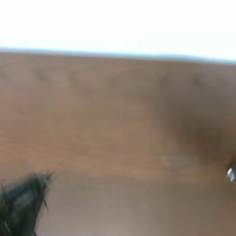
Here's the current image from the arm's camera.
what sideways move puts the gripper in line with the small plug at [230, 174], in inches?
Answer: Right: 7.1 in.
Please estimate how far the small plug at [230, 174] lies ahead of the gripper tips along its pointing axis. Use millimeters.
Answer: About 292 mm.
